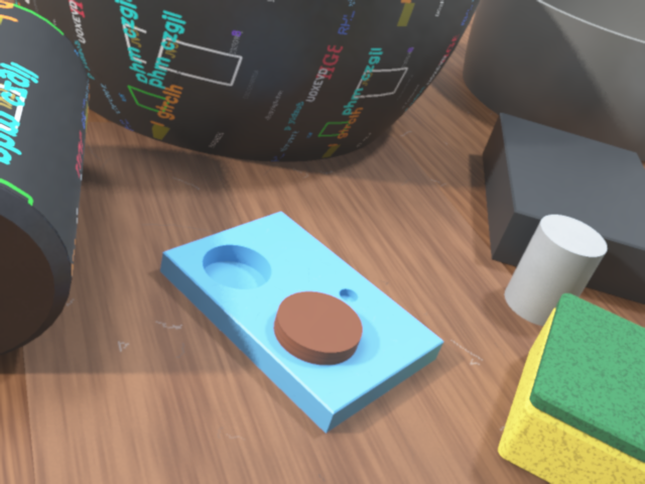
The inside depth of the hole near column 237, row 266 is 0.8 centimetres.
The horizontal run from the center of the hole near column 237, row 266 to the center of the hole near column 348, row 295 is 4.2 centimetres.
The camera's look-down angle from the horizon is 34 deg.
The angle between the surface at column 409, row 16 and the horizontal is 85 deg.
